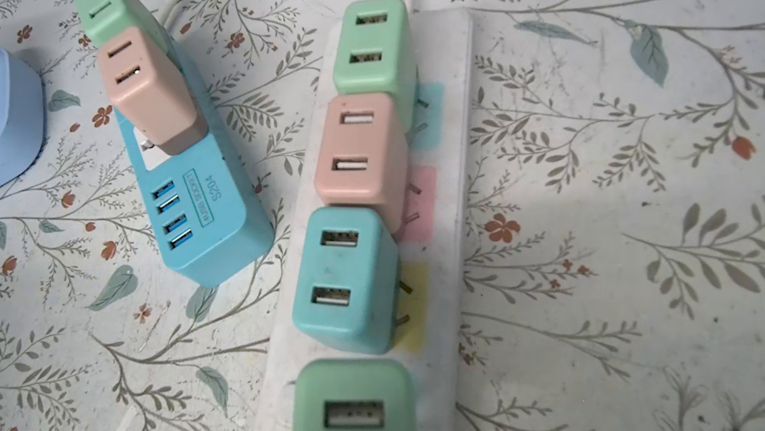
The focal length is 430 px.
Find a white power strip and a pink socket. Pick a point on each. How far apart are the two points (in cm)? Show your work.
White power strip: pixel (431, 233), depth ≈ 17.9 cm
Pink socket: pixel (363, 149), depth ≈ 14.7 cm
Difference in the image plane ≈ 4.0 cm
Depth difference = 17.9 − 14.7 = 3.2 cm
Total distance = √(difference in the image plane² + depth difference²) = √(4.0² + 3.2²) = 5.1 cm
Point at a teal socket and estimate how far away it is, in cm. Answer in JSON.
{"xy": [351, 254], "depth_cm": 13.6}
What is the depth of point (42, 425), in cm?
23.2
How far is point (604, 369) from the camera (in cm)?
17.3
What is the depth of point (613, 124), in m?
0.206
